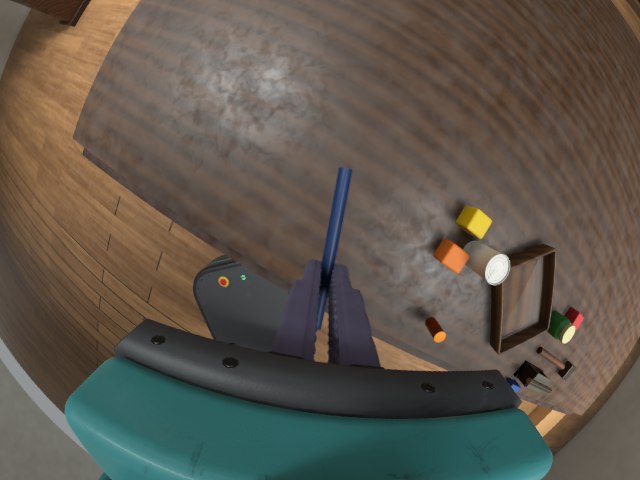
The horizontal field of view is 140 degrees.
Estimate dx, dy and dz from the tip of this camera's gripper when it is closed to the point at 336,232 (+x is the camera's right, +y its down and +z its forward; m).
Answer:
(0.008, -0.034, -0.018)

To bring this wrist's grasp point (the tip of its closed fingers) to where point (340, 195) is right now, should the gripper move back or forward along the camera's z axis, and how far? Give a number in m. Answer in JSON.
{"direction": "back", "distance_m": 0.025}

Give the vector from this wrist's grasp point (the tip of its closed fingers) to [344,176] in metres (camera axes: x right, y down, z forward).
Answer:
(0.013, -0.073, -0.028)

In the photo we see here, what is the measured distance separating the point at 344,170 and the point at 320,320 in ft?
0.389

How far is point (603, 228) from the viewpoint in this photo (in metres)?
0.455

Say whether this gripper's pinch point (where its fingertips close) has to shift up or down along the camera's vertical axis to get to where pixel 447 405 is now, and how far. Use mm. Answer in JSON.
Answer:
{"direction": "down", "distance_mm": 19}

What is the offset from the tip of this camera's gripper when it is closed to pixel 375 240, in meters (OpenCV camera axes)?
(0.102, -0.028, 0.288)

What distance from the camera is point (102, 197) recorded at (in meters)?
1.290

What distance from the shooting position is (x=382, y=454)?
0.042m

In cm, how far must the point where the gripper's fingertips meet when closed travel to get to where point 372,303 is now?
35.2

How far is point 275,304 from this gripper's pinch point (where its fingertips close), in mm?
948

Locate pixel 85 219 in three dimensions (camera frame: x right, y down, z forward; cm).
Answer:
(-166.3, -14.5, 133.2)

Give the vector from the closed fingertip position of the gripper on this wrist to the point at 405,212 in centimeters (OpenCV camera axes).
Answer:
(15.8, -8.1, 27.2)

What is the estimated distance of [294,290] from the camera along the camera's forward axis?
0.468 feet

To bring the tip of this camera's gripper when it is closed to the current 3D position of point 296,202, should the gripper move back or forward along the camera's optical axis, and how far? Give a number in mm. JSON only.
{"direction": "forward", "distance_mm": 276}

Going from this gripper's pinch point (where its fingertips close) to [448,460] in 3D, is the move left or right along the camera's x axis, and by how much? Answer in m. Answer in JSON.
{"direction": "right", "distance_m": 0.025}

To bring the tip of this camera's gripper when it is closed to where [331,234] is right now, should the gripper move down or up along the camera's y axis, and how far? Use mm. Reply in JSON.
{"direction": "up", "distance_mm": 32}

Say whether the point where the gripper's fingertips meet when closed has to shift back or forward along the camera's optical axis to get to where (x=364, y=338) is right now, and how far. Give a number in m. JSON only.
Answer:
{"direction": "back", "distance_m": 0.099}
